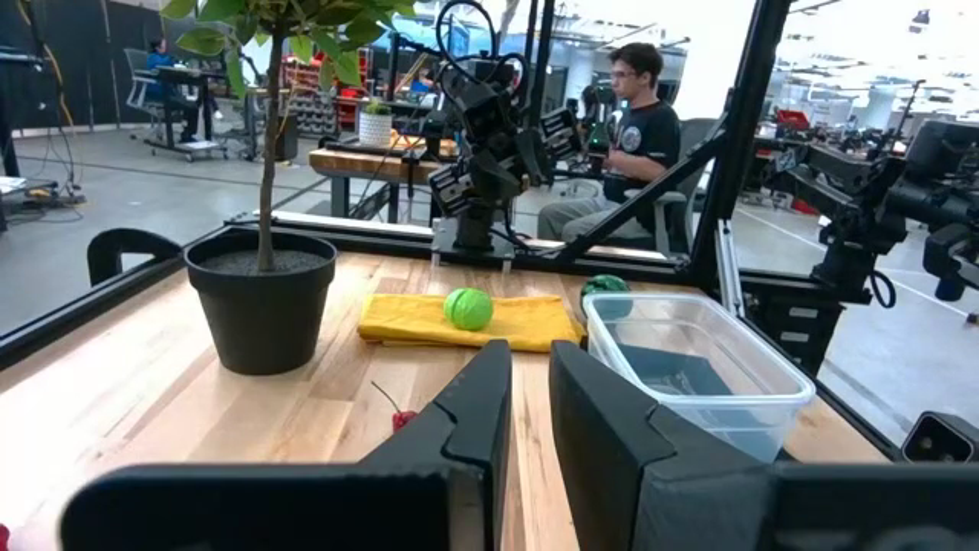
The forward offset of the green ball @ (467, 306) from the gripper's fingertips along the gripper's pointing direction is 39.4 cm.
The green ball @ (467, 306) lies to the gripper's left.
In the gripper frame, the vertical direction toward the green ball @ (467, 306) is down.
